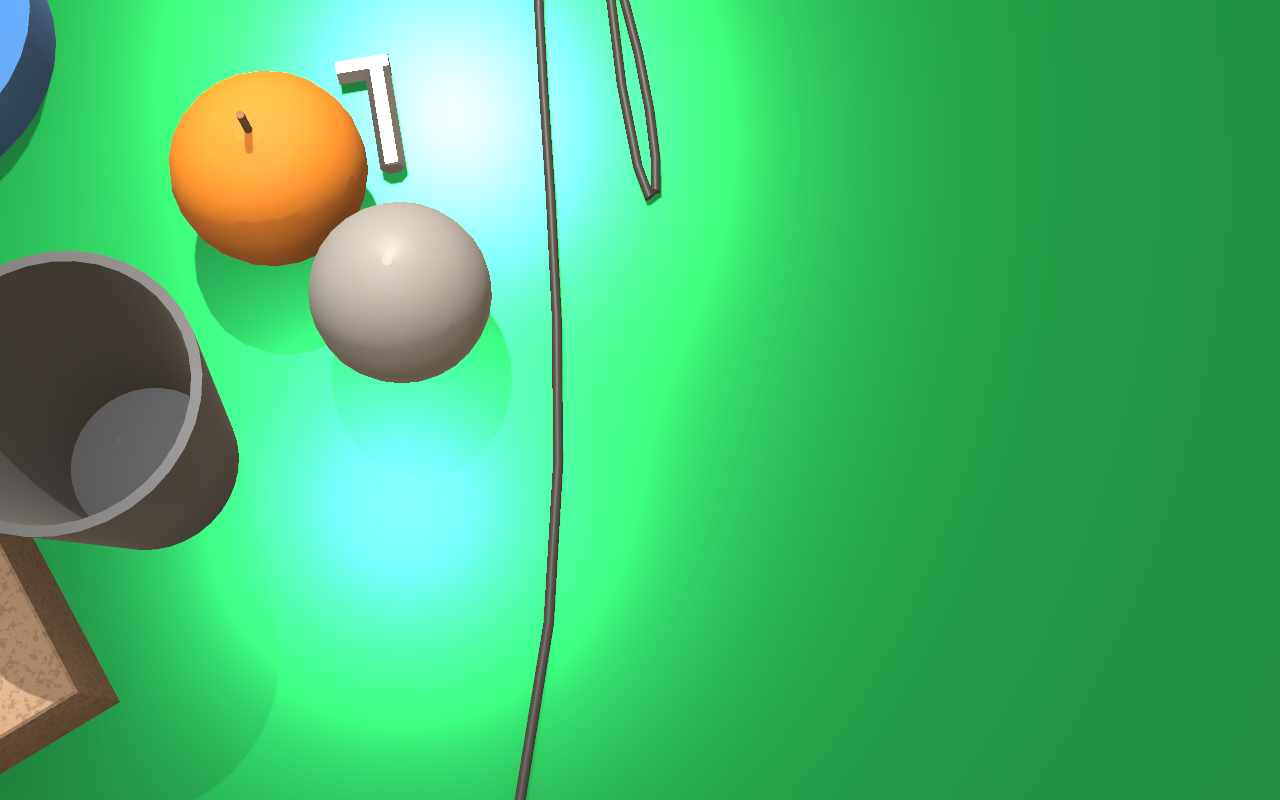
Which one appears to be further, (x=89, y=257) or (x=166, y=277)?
(x=166, y=277)

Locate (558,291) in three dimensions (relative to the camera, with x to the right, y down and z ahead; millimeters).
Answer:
(-27, -36, 495)

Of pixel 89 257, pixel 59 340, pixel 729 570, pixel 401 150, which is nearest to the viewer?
pixel 89 257

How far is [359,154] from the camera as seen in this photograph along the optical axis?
47.2 cm

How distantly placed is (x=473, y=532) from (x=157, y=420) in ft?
0.36

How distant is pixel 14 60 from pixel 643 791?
0.31 m

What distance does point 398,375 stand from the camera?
45.7cm

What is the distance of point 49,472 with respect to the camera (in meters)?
0.46

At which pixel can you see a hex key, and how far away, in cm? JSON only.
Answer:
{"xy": [379, 106], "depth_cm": 50.8}

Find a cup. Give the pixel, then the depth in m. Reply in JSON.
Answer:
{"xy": [105, 408], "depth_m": 0.482}

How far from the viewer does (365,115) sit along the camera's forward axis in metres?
0.52

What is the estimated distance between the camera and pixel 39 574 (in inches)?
17.97

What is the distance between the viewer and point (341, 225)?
1.495ft

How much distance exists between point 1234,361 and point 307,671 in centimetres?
31.8

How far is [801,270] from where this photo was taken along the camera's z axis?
0.50 metres

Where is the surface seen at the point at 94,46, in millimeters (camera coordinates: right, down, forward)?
(-191, -124, 521)

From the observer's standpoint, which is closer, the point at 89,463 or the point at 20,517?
the point at 20,517

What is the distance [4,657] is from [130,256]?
14.3cm

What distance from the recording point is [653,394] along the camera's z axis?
48.9 cm
